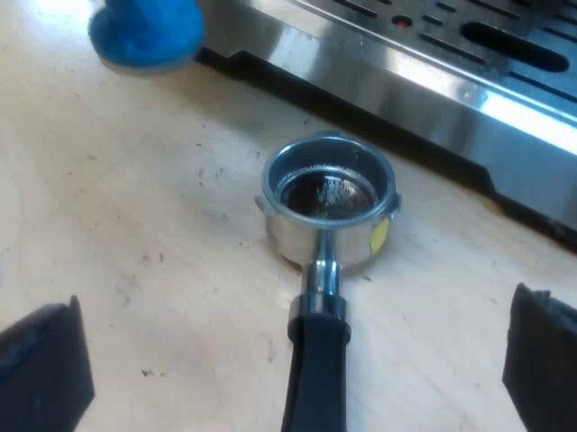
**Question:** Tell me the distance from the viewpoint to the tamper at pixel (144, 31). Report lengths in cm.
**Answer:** approximately 23.0 centimetres

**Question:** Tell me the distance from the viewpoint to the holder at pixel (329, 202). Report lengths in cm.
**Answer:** approximately 25.8 centimetres

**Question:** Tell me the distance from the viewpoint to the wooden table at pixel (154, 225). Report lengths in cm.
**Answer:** approximately 27.0 centimetres

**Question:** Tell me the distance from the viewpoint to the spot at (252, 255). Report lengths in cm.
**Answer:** approximately 26.1 centimetres

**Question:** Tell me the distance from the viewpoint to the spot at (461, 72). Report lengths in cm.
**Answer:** approximately 26.3 centimetres

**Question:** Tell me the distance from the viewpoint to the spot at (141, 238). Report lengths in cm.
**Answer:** approximately 26.5 centimetres

